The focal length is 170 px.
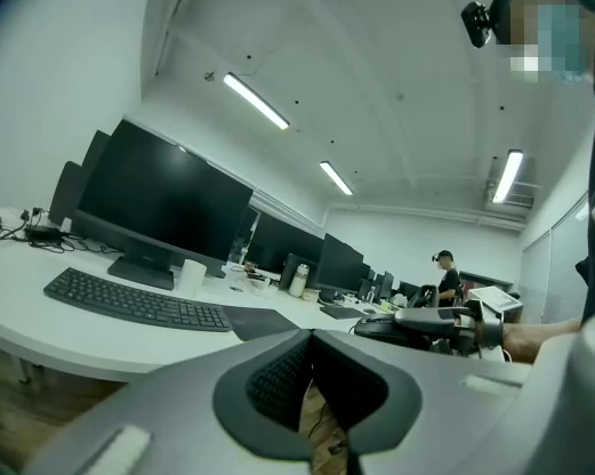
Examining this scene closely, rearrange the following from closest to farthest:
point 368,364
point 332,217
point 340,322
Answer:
point 368,364
point 340,322
point 332,217

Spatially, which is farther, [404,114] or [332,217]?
[332,217]

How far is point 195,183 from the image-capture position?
535 millimetres

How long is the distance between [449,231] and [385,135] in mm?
2559

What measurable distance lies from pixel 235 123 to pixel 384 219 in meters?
4.08

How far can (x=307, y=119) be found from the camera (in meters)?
2.88

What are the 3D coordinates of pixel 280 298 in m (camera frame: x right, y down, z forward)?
(-0.094, 0.325, 0.886)

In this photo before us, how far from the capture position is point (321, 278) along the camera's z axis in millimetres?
967

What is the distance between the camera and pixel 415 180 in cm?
330.6

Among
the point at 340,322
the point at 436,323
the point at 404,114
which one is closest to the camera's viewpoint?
the point at 436,323

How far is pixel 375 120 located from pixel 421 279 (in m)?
3.27

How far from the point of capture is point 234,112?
9.907 ft

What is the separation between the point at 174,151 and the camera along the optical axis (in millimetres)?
475

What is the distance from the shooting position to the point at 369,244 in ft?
13.34

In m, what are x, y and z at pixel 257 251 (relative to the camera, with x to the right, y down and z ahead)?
(-0.288, 0.102, 1.225)

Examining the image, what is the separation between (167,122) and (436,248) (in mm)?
5839

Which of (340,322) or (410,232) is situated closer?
(340,322)

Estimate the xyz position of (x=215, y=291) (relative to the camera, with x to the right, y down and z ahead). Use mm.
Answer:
(-325, 211, 631)

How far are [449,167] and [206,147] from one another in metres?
4.63

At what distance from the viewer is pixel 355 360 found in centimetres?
6.3

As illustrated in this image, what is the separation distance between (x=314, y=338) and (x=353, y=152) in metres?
3.91

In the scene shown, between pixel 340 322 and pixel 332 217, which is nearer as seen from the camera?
pixel 340 322

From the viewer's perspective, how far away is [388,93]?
1867 millimetres
